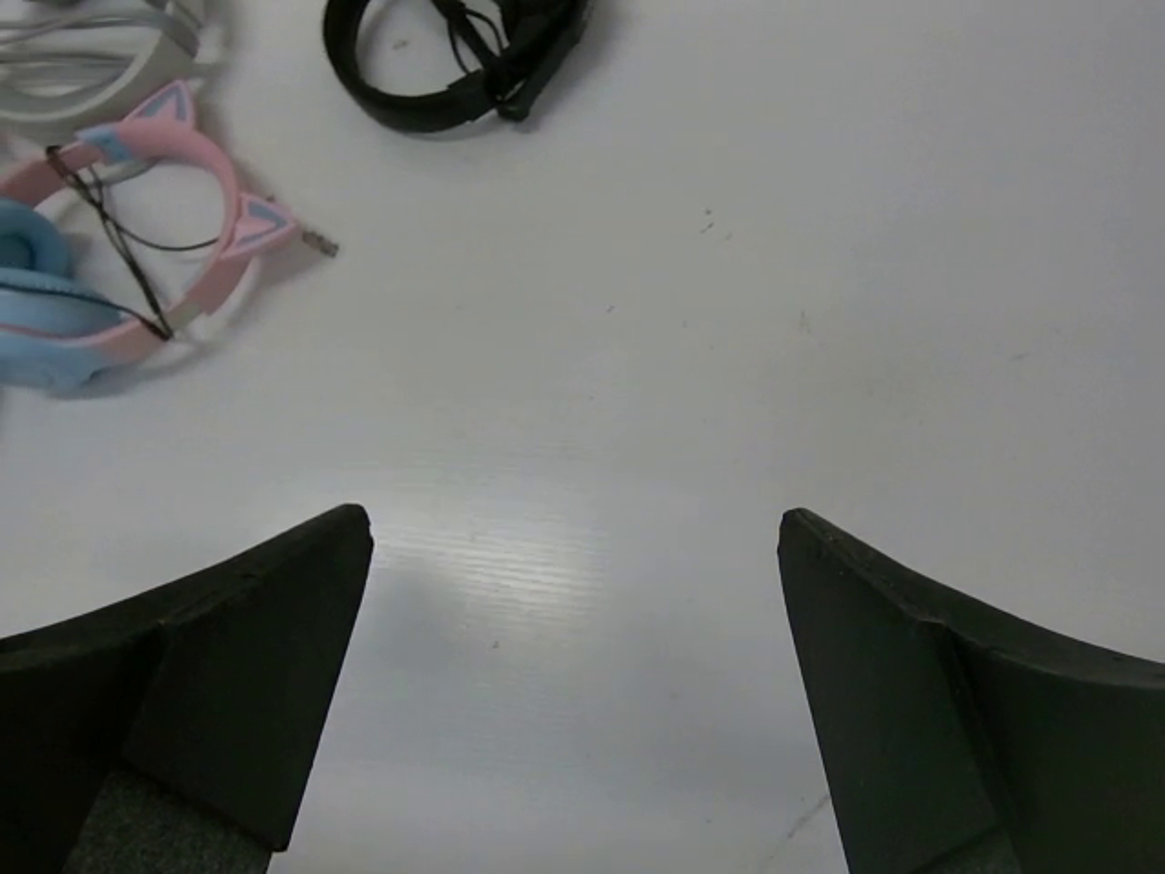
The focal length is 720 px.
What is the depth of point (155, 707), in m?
0.079
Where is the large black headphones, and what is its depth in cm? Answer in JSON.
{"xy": [543, 28], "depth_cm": 45.3}
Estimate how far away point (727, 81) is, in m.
0.480
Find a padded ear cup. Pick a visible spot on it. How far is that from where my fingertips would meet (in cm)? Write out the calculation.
Where the fingertips would meet: at (570, 523), depth ≈ 14.9 cm
Padded ear cup: at (46, 304), depth ≈ 41.2 cm
Ahead = object depth − fingertip depth = 41.2 − 14.9 = 26.3 cm
Right of the fingertips ≈ -31.6 cm
Down from the fingertips ≈ -9.3 cm
Total distance = √(ahead² + right² + down²) = √(26.3² + (-31.6)² + (-9.3)²) = 42.2 cm
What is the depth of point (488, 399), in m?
0.435
